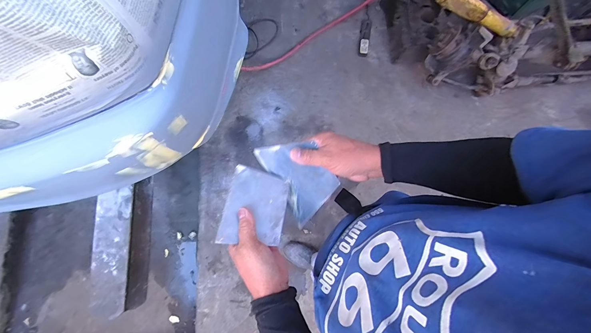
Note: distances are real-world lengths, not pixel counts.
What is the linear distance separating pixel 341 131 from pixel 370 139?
0.17m

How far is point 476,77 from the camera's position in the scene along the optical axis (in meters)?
1.29

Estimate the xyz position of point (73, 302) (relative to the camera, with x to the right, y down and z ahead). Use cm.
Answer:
(-112.8, 69.2, 132.0)

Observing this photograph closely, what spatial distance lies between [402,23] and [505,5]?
62.2cm

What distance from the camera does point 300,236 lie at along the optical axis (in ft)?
4.27

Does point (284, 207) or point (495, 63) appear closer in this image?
point (284, 207)

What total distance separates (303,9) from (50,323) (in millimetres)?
2187

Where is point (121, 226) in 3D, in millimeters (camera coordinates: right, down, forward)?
(-619, 213, 925)

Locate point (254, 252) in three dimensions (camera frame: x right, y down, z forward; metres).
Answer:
(-0.053, 0.112, 0.338)

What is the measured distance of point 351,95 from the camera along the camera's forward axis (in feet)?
4.73

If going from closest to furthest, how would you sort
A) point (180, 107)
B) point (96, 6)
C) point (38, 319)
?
1. point (96, 6)
2. point (180, 107)
3. point (38, 319)

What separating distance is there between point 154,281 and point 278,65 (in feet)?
4.42

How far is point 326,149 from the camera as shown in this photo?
14.37 inches

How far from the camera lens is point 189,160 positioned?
150.9 cm

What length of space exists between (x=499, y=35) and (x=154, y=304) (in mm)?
2083

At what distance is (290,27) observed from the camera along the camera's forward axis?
1.54m

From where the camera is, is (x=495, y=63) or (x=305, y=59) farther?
(x=305, y=59)

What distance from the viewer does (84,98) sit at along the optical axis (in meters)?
0.34

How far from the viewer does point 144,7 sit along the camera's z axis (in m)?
0.34

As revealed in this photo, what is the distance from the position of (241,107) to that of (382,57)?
84.4 cm

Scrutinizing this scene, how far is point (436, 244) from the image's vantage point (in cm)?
21.6

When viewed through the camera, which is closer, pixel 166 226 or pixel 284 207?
pixel 284 207

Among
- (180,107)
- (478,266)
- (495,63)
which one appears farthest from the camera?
(495,63)
